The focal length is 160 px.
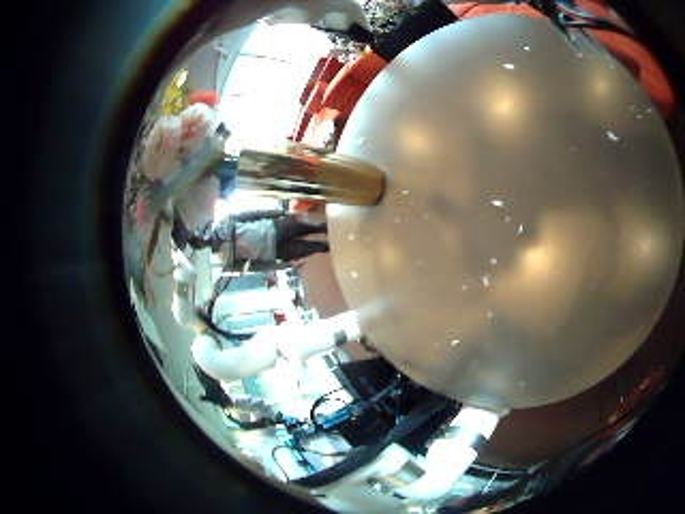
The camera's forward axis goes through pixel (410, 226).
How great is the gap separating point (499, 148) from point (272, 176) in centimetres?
33.4

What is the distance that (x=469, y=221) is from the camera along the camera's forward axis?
0.225 m

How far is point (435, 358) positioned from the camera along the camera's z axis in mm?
256

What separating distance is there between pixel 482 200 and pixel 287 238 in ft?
4.807

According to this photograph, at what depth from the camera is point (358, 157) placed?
1.386ft

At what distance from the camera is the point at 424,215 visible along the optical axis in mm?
277

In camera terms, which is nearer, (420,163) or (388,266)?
(420,163)

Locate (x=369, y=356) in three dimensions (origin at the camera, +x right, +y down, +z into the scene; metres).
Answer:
(-0.584, 1.807, 1.800)

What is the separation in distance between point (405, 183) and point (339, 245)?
0.328m

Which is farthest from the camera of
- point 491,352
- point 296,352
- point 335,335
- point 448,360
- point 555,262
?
point 335,335

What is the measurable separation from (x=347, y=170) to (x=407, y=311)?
29.9 centimetres

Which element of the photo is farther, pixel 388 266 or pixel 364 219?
pixel 364 219

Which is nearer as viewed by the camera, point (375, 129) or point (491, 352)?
point (491, 352)

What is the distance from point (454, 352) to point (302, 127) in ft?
14.797

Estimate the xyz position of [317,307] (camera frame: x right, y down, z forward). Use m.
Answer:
(-1.894, 1.642, 2.752)

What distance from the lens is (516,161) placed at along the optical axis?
0.587ft

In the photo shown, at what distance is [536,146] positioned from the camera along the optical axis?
0.160 m

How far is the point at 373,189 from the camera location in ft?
1.065

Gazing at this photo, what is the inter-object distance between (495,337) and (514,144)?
0.275 metres

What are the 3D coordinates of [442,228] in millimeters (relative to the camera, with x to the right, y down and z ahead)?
(49, 3, 255)

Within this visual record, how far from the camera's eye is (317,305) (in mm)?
2752

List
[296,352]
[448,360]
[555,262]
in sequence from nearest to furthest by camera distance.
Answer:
[555,262] < [448,360] < [296,352]

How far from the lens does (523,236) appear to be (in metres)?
0.177
